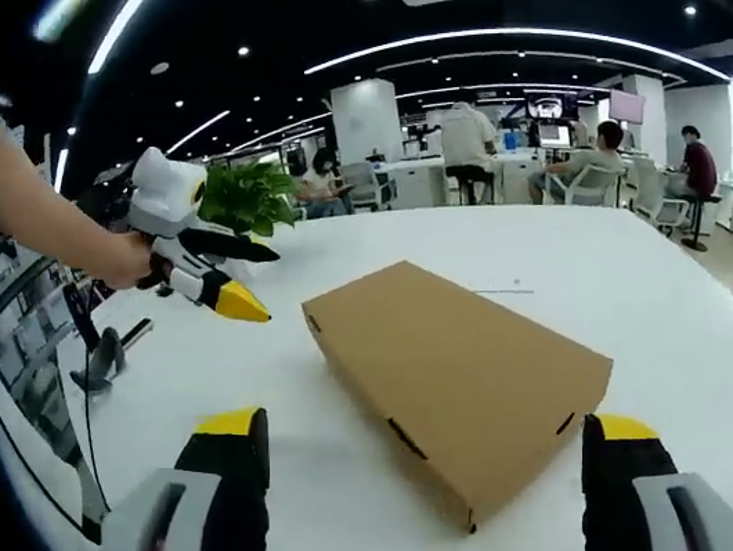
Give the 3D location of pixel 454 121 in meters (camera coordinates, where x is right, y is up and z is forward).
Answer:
(0.719, 1.365, 2.213)

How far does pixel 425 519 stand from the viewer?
16.9 centimetres

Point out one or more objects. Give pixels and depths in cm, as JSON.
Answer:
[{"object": "green plant", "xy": [248, 197], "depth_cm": 66.1}, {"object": "box", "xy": [455, 377], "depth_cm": 19.0}]

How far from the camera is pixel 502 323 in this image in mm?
231

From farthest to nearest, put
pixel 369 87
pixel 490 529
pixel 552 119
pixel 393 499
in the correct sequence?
1. pixel 369 87
2. pixel 552 119
3. pixel 393 499
4. pixel 490 529

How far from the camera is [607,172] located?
155.3cm

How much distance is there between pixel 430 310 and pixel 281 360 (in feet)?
0.812

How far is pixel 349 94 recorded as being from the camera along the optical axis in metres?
4.544

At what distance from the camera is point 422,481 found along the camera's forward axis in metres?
0.178

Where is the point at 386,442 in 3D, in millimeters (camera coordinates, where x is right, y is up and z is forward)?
(14, -157, 243)

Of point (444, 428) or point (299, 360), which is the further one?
point (299, 360)

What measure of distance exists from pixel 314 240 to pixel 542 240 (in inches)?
26.61

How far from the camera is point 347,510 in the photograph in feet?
0.624

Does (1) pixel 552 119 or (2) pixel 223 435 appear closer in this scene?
(2) pixel 223 435

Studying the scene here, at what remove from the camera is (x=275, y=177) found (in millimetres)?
703

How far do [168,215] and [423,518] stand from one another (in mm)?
336

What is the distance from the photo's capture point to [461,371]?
0.194 metres

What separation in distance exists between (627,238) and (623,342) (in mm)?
452
